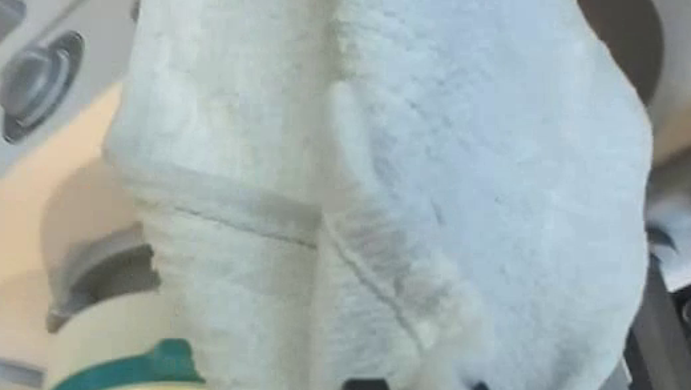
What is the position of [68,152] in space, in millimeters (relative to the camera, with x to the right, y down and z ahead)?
(-118, -18, 409)

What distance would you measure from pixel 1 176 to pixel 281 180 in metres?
0.271

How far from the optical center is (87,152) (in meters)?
0.410

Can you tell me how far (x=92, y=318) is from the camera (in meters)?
0.433

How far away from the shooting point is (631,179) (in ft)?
0.614

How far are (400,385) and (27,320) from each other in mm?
375

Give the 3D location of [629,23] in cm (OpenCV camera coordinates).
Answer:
(10.6, -6.3, 39.3)

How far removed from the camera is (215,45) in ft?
0.640

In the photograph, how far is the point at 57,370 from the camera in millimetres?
425

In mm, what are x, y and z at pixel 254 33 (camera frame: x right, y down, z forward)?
(-18, -31, 196)

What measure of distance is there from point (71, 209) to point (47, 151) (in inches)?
1.47

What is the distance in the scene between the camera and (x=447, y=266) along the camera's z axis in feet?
0.531

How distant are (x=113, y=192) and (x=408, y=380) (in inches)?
11.64

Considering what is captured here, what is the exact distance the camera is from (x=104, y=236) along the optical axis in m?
0.451

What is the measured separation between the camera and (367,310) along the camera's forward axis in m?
0.164

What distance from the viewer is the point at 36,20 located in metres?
0.482
